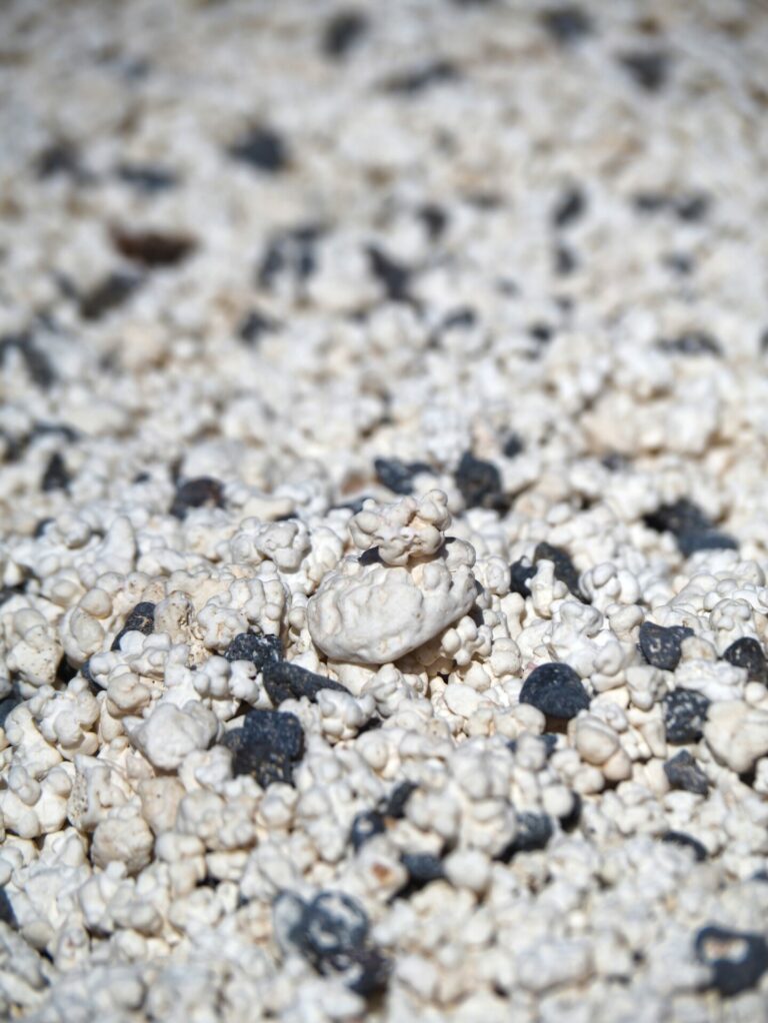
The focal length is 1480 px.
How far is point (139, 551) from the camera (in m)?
0.406
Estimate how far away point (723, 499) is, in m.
0.447
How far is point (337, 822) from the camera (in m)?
0.333
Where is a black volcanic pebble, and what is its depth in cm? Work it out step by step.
Pixel: (295, 682)
Edge pixels: (263, 677), (348, 689)
Apparent size = √((348 − 263)² + (689 − 677)²) = 86 px
Actual size ≈ 2.1 cm
Depth = focal length × actual size ÷ apparent size = 1480 × 2.1 ÷ 86 = 36.1 cm
